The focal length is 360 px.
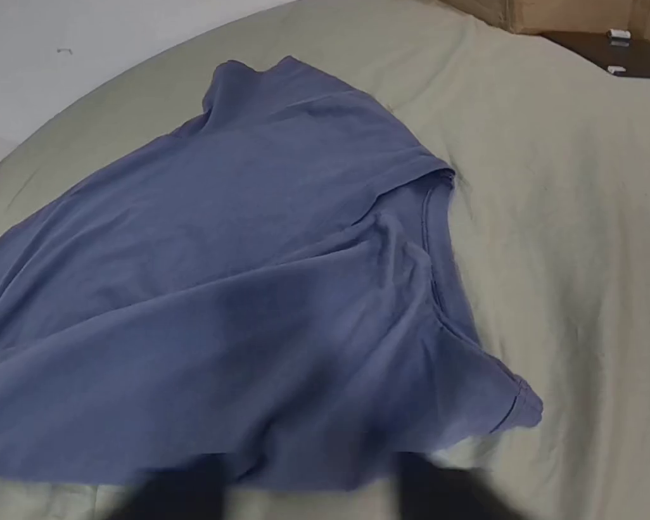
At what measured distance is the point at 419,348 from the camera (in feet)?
0.585

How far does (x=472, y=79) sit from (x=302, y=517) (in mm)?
401

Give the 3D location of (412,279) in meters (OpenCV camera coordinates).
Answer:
(0.050, 0.010, 0.199)

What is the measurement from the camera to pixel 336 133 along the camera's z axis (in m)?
0.302

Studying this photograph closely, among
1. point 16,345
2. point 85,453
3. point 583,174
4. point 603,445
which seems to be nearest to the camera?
point 603,445

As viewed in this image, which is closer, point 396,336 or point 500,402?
point 500,402

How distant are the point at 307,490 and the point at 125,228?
0.873 feet

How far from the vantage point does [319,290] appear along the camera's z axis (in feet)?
0.676

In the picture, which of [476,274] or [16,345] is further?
[16,345]

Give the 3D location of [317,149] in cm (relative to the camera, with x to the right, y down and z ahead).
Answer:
(-0.5, -9.1, 29.0)

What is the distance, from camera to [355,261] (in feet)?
0.700

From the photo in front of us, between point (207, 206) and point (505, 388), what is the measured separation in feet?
0.796

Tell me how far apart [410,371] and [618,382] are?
0.359 ft

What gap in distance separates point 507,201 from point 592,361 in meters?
0.117

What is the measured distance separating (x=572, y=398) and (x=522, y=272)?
75 mm

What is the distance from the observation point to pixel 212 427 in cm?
17.1

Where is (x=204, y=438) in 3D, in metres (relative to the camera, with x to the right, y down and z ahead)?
(-0.064, 0.094, 0.168)

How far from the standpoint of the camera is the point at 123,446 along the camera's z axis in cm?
17.0

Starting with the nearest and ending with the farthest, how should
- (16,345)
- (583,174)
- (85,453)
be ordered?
(85,453) < (583,174) < (16,345)

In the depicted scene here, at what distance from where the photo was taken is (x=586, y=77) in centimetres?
31.2

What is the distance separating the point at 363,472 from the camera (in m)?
0.148

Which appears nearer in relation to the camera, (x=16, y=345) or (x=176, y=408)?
(x=176, y=408)

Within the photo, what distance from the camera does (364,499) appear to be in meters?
0.139
